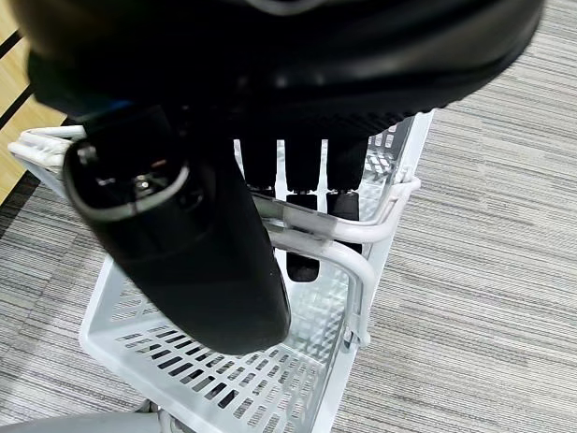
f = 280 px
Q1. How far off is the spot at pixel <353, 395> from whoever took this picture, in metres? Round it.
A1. 0.54

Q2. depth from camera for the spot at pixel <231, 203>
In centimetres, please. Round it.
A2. 7

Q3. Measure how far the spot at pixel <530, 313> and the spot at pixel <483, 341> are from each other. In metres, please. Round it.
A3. 0.14

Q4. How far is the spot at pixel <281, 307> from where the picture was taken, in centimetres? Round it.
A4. 9

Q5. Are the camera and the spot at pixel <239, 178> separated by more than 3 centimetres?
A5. Yep

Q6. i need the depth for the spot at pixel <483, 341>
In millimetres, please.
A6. 600

